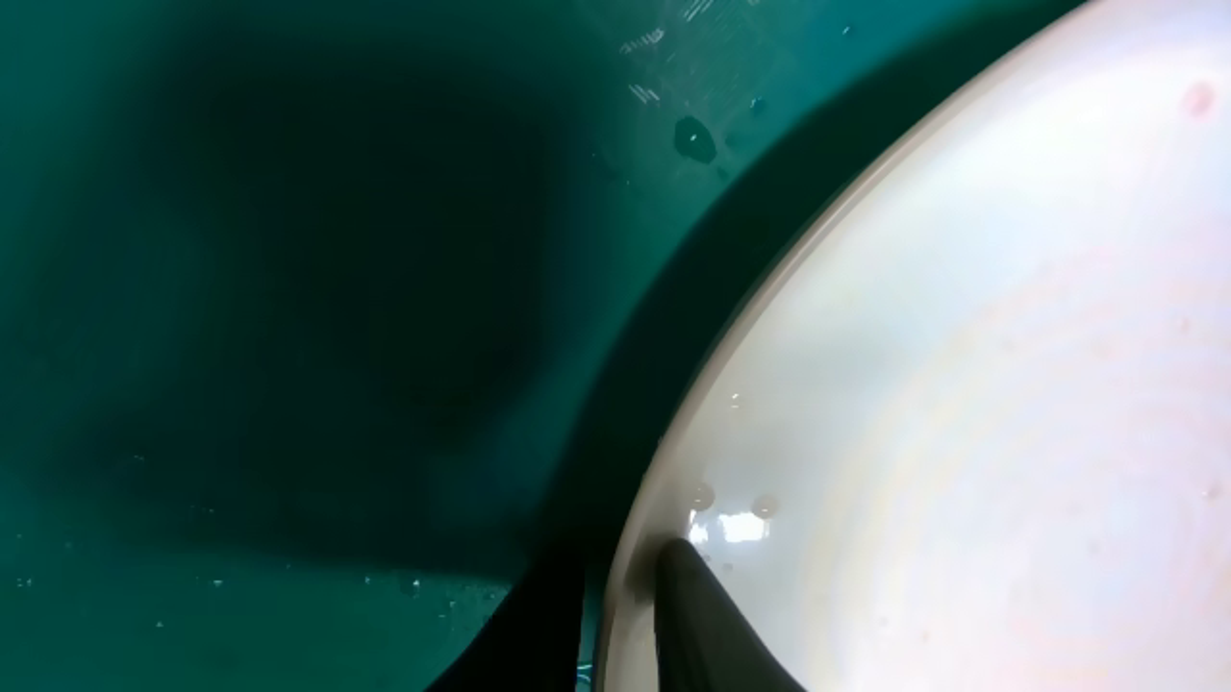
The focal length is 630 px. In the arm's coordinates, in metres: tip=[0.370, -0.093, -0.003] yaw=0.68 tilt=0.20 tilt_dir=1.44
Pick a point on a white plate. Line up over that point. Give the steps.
White plate: at (937, 477)
Where the gripper would land: (613, 568)
Error right in the picture: about 0.050 m
Error up in the picture: about 0.014 m
Picture right, in the arm's axes = (cos(yaw), sin(yaw)) = (cos(0.68), sin(0.68)) = (0.778, 0.629)
Picture up, in the arm's axes = (-sin(yaw), cos(yaw)) = (-0.629, 0.778)
Move = error right * picture right + error up * picture up = 0.050 * (0.778, 0.629) + 0.014 * (-0.629, 0.778) = (0.030, 0.042) m
New position = tip + move = (0.370, -0.093) + (0.030, 0.042) = (0.400, -0.051) m
Length of the move = sqrt(0.030^2 + 0.042^2) = 0.052 m
Lined up before moving (within 0.02 m)? 0.052 >= 0.02, so no
